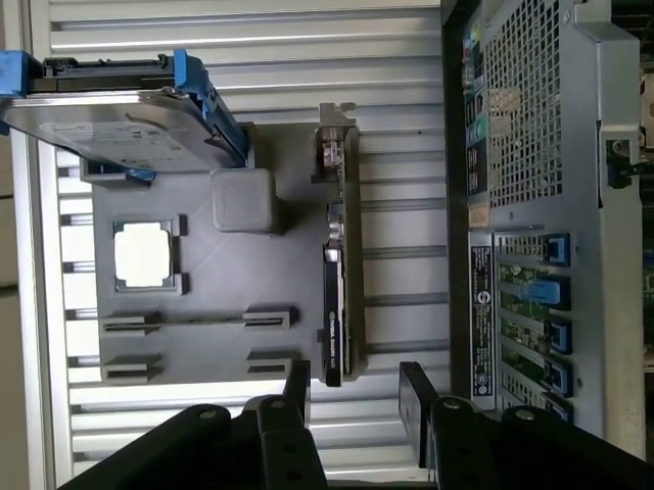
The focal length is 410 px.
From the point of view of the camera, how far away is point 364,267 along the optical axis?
1.096 feet

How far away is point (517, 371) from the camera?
10.94 inches

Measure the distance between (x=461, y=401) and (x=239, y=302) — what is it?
24.0cm

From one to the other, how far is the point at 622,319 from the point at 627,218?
1.61 inches

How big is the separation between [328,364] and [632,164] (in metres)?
0.190

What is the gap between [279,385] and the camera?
33.1 cm

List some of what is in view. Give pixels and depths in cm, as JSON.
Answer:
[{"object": "square processor chip", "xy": [143, 253], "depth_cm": 31.1}, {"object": "grey tray", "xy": [215, 265], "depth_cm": 32.6}, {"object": "thin memory stick", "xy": [194, 323], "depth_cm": 32.5}, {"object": "hard drive", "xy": [112, 108], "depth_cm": 18.5}, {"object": "small grey block", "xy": [242, 198], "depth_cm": 18.8}, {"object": "graphics card", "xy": [337, 276], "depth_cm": 25.3}]

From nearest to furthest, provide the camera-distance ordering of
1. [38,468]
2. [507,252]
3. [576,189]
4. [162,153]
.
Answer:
1. [576,189]
2. [162,153]
3. [507,252]
4. [38,468]

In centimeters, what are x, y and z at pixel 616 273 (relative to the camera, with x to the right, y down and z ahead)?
(11.8, 1.0, 16.3)

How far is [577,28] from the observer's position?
173mm

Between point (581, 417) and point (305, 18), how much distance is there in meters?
0.333

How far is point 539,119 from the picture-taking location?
209mm

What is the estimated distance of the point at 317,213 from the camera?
1.072ft

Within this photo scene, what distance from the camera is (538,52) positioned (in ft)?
0.681

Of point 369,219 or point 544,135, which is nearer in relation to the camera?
point 544,135

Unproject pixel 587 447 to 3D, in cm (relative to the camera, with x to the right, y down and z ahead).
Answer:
(5.9, 4.5, 9.1)

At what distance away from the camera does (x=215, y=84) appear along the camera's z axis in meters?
0.331

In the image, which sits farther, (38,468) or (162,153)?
(38,468)
